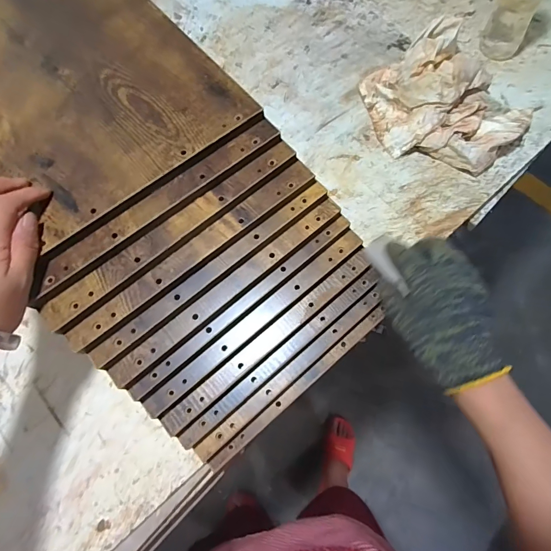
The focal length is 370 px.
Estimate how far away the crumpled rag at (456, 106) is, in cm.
53.3
